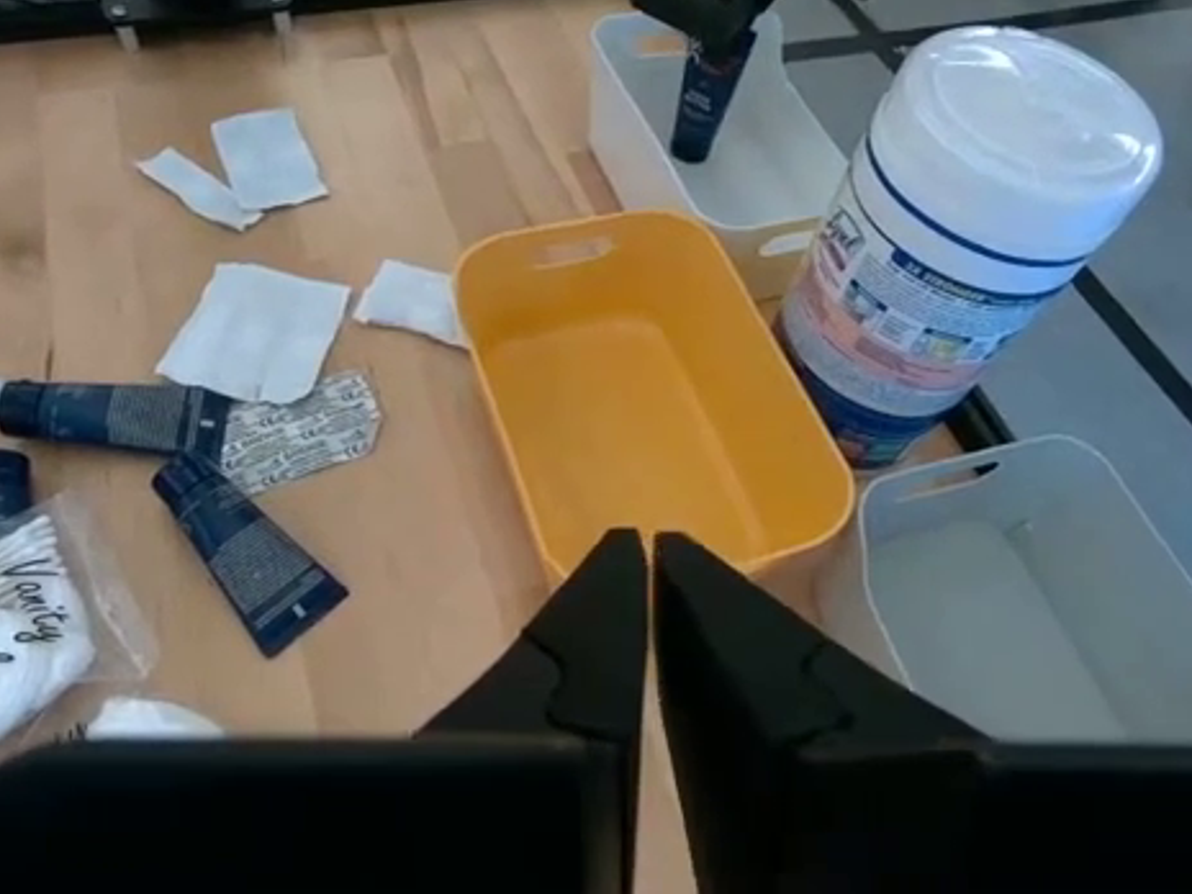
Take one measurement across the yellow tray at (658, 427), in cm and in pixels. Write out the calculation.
Actual size ~ 15.1 cm
Opposite edges: (505, 446), (777, 352)
Size in the image = sqrt((777 - 505)**2 + (446 - 352)**2) = 288 px
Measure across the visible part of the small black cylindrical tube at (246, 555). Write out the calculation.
Actual size ~ 10.3 cm
Opposite edges: (168, 466), (310, 628)
Size in the image = sqrt((310 - 168)**2 + (628 - 466)**2) = 215 px
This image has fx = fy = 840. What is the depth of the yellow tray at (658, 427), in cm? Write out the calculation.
Depth = focal length * actual size / size in the image = 840 * 15.1 / 288 = 44.0 cm
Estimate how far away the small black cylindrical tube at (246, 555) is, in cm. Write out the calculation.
Depth = focal length * actual size / size in the image = 840 * 10.3 / 215 = 40.2 cm
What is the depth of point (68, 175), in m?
0.517
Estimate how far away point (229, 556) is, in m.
0.386
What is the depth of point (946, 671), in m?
0.416
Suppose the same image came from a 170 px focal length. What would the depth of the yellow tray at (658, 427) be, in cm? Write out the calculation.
Depth = focal length * actual size / size in the image = 170 * 15.1 / 288 = 8.9 cm
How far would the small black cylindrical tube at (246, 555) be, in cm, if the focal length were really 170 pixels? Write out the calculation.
Depth = focal length * actual size / size in the image = 170 * 10.3 / 215 = 8.1 cm
